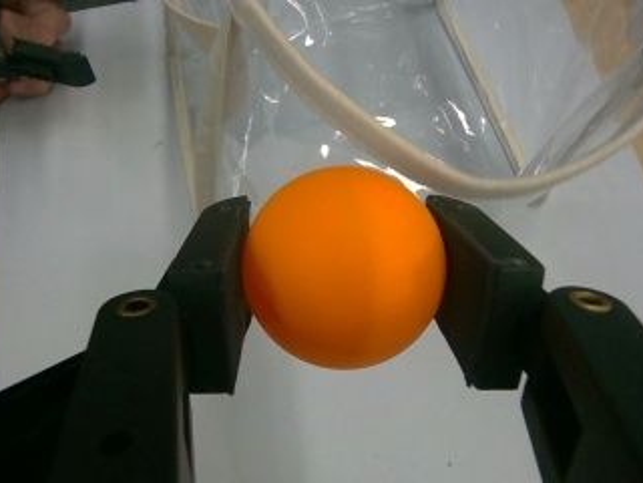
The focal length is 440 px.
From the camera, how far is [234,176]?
13.27 inches

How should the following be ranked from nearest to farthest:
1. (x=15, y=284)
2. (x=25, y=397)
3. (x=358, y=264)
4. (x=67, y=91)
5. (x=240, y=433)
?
(x=25, y=397)
(x=358, y=264)
(x=240, y=433)
(x=15, y=284)
(x=67, y=91)

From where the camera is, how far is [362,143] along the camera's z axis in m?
0.114

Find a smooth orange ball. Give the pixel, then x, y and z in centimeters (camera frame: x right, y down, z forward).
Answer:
[342, 266], at (0.4, 0.5, 8.3)

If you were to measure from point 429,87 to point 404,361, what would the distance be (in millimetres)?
218

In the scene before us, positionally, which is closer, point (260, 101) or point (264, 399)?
point (264, 399)

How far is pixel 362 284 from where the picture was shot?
0.082 meters

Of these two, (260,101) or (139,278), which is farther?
(260,101)

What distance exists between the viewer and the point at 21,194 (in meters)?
0.328

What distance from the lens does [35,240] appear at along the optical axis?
0.317 m

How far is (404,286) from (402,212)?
0.015 m

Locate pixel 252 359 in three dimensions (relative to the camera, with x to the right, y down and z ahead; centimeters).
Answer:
(-4.7, 7.9, 29.2)

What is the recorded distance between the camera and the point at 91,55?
0.370 m

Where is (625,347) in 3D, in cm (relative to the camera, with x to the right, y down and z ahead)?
(4.3, 1.5, 6.3)

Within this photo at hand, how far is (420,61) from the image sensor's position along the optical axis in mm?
367

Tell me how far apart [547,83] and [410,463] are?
0.306m

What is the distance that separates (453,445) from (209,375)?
247 mm

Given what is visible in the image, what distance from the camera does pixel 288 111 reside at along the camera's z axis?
1.158ft
